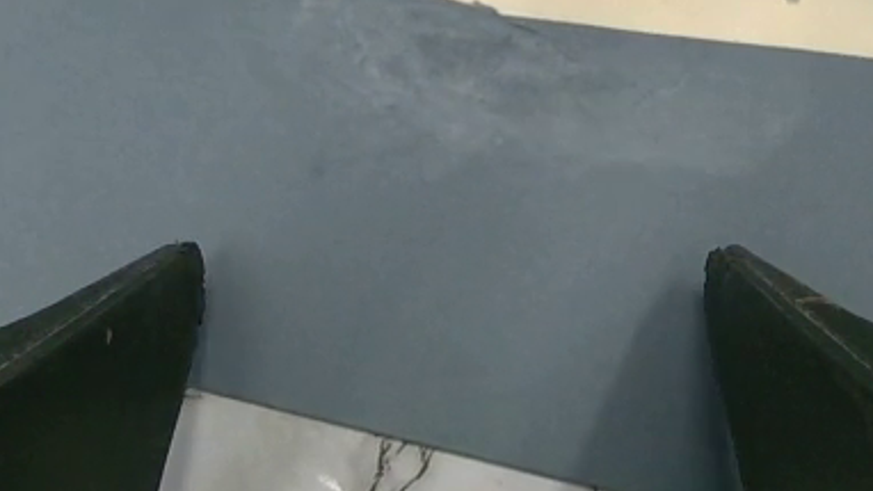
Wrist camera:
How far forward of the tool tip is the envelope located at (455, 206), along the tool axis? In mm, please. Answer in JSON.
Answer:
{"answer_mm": 16}
